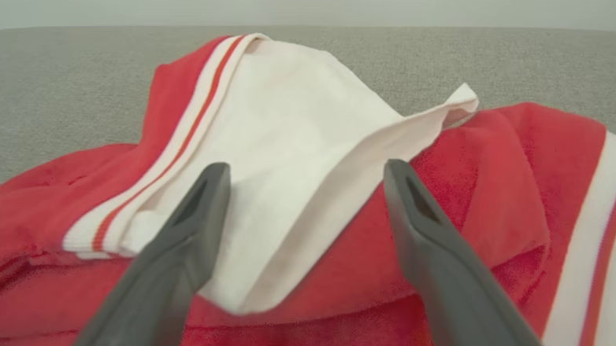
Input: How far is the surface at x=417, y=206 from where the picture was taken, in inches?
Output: 3.8 in
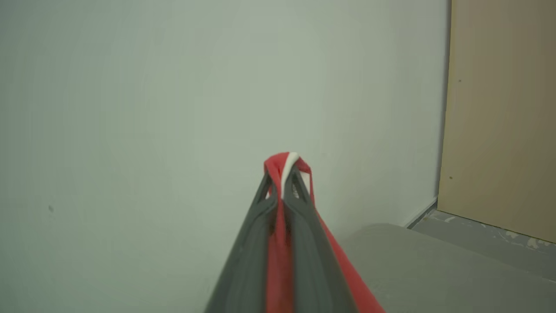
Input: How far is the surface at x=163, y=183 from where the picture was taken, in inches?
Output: 15.7 in
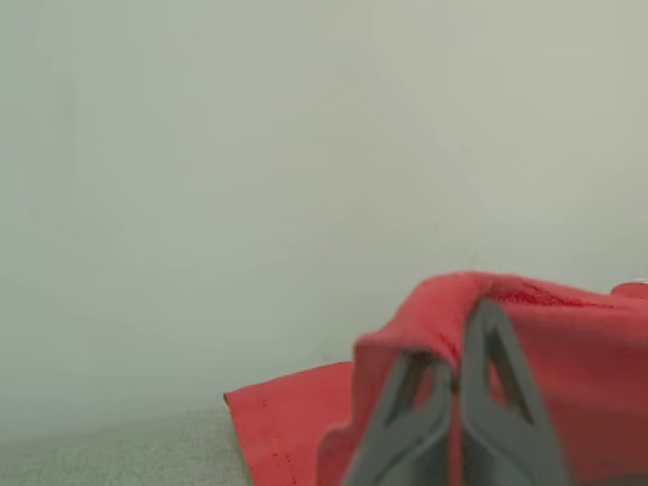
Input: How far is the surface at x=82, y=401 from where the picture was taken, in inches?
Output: 20.0 in
